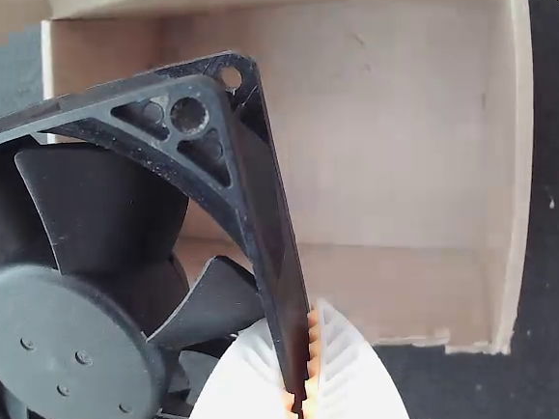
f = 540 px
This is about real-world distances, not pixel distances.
spatial distance the point at [258, 374] to the point at [441, 50]	7 in
spatial distance the point at [293, 17] to the point at [450, 319]	6 in
spatial distance the point at [407, 39] to the point at [336, 334]	6 in
nearer to lens (the point at [541, 16] / the point at [258, 374])	the point at [258, 374]
